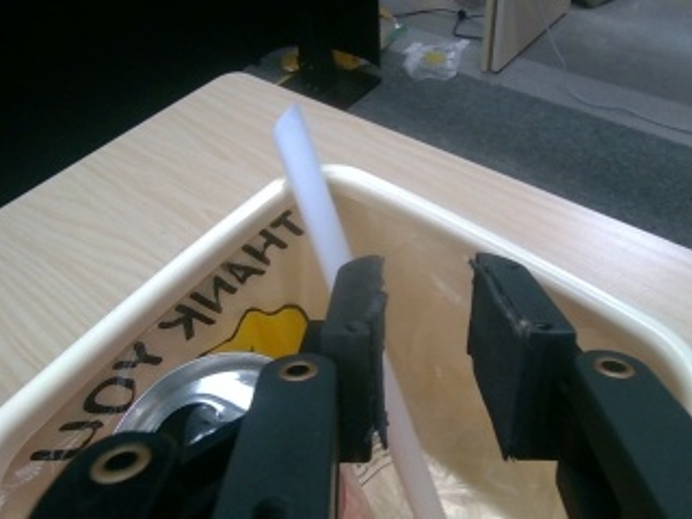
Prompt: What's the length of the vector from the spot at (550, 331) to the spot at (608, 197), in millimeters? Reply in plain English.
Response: A straight line from the spot at (550, 331) to the spot at (608, 197) would be 1320 mm long.

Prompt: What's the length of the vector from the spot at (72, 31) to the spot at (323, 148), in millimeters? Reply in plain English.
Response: A straight line from the spot at (72, 31) to the spot at (323, 148) would be 889 mm long.

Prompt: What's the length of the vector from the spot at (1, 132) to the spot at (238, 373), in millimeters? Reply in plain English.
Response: A straight line from the spot at (1, 132) to the spot at (238, 373) would be 1117 mm long.

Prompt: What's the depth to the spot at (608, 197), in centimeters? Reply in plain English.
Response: The camera sees the spot at (608, 197) at a depth of 120 cm.

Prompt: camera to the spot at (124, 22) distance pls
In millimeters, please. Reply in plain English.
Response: The estimated depth of the spot at (124, 22) from the camera is 1105 mm.

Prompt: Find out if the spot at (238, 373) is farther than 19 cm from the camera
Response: No.

